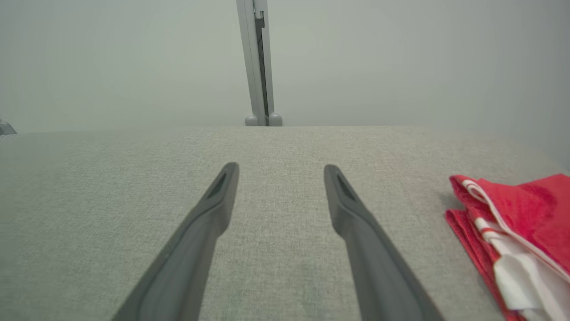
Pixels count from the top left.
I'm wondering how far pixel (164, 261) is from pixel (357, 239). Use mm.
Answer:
59 mm
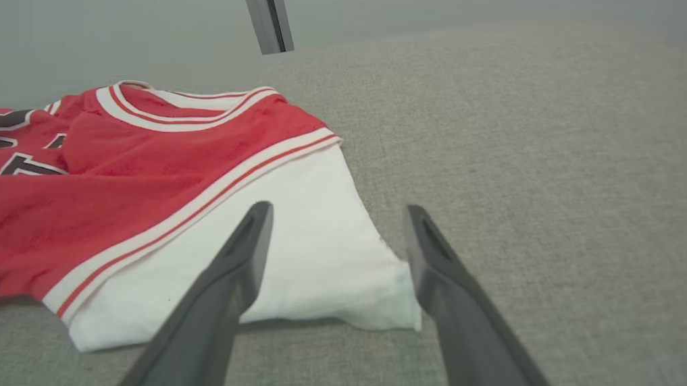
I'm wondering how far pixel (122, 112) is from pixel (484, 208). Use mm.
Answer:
249 mm
